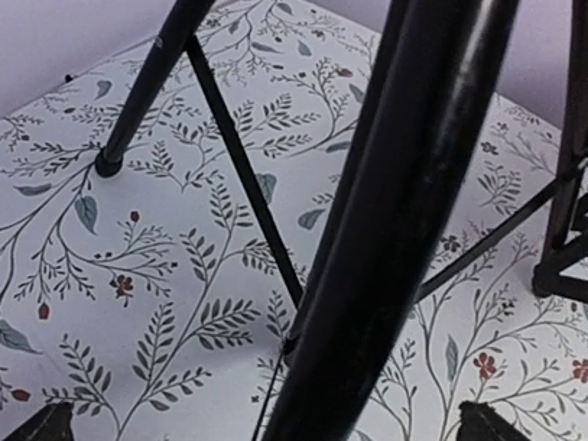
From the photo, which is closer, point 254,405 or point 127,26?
point 254,405

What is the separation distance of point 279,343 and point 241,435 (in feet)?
0.18

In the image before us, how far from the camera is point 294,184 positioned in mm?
339

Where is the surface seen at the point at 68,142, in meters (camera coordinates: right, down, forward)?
(-0.164, -0.056, 0.330)

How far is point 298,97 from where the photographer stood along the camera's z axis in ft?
1.33

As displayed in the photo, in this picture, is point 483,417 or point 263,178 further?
point 263,178

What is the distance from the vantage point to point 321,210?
32.7 cm

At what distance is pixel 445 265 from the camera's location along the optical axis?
1.029ft

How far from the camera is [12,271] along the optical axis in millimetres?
256

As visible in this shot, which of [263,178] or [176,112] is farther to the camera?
[176,112]

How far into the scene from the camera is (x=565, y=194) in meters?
0.23

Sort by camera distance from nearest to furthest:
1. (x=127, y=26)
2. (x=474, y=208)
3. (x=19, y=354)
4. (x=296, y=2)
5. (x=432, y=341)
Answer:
1. (x=19, y=354)
2. (x=432, y=341)
3. (x=474, y=208)
4. (x=127, y=26)
5. (x=296, y=2)

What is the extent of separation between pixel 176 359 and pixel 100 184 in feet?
0.44

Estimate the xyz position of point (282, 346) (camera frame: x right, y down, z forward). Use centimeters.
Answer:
(-0.6, 6.8, 26.0)

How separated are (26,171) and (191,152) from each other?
4.70 inches

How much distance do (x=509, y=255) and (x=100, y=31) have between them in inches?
15.35

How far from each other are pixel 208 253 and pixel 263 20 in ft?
1.00

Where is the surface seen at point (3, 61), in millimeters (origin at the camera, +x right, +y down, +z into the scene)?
(-229, -124, 328)

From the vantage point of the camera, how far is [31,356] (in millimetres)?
227

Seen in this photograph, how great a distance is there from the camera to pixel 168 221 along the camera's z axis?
11.84 inches

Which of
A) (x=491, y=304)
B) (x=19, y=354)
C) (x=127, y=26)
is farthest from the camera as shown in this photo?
(x=127, y=26)

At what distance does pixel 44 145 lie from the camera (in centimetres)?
32.4

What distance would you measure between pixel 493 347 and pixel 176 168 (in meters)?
0.24
